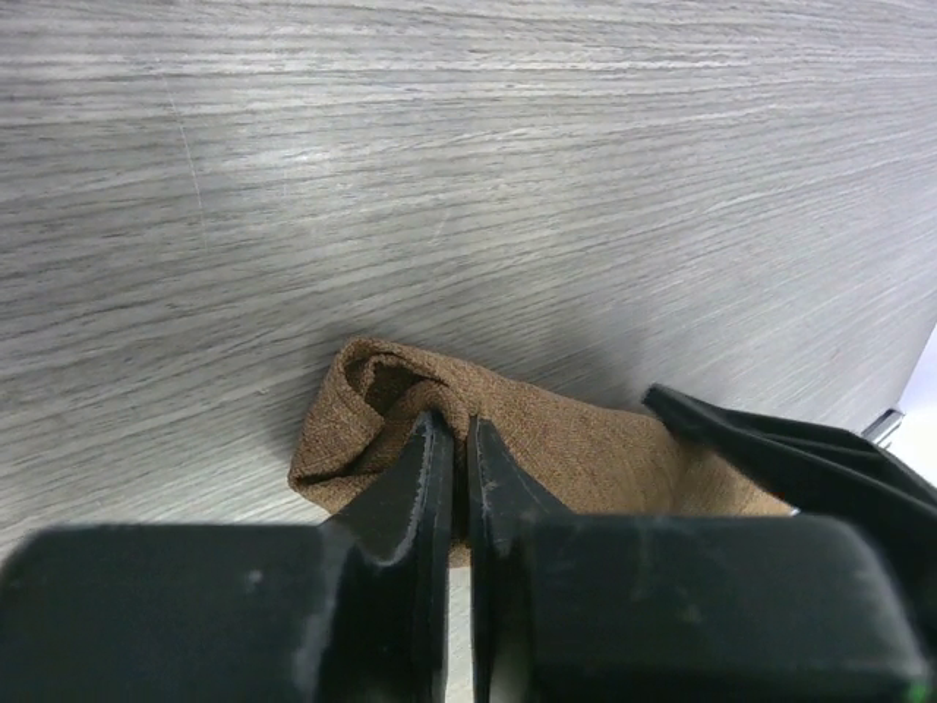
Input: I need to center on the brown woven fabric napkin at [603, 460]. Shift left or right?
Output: Right.
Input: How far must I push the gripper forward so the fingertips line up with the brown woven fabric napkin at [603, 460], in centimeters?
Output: 1.1 cm.
